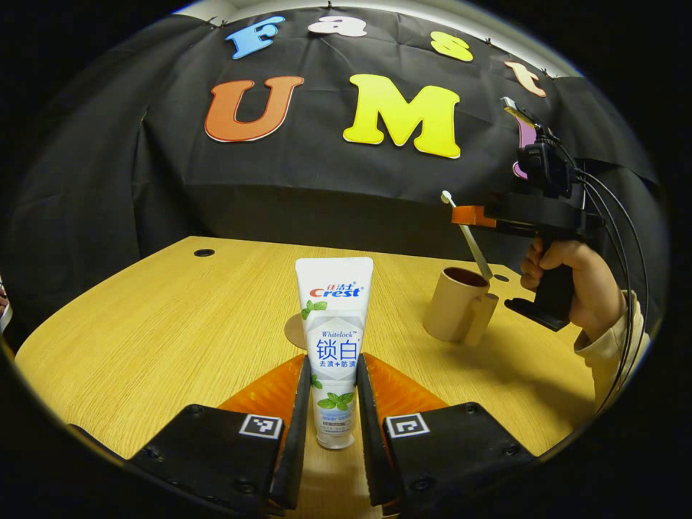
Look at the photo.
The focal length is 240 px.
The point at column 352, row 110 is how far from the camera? 51.5 centimeters.
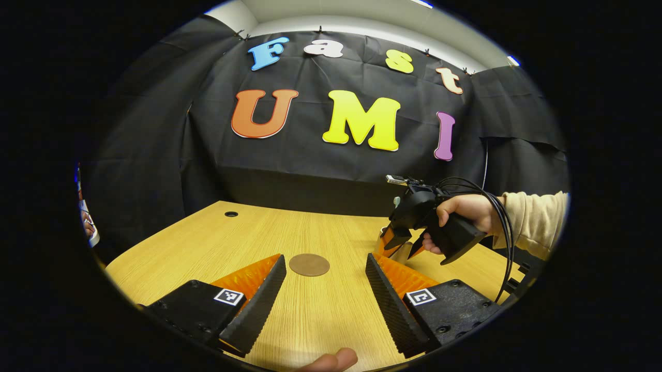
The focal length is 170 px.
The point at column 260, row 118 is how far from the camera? 60.1 centimeters.
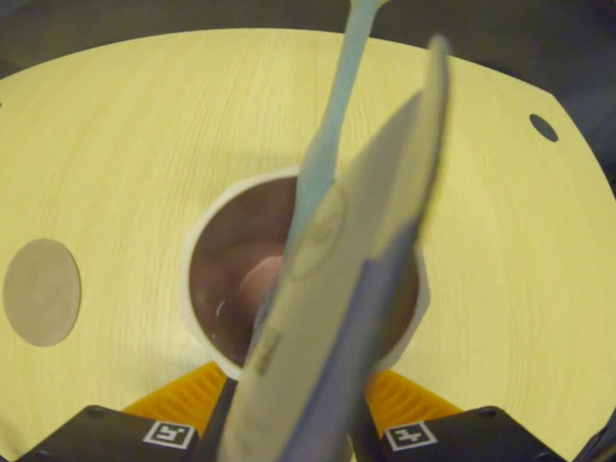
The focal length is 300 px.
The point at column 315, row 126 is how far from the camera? 24.8 centimeters.
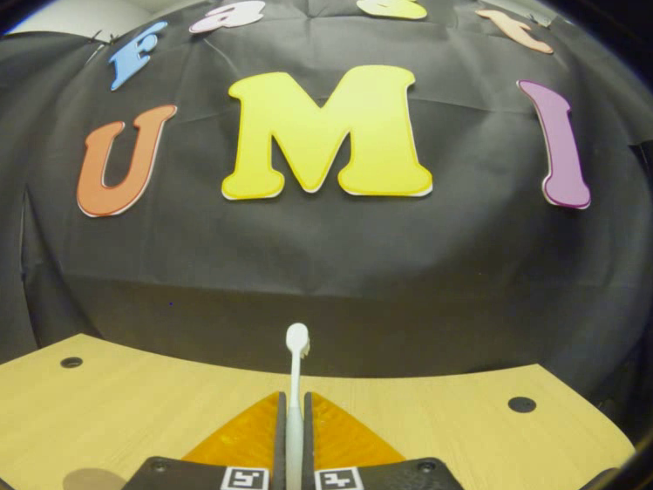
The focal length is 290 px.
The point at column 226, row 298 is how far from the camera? 44.7 centimeters.
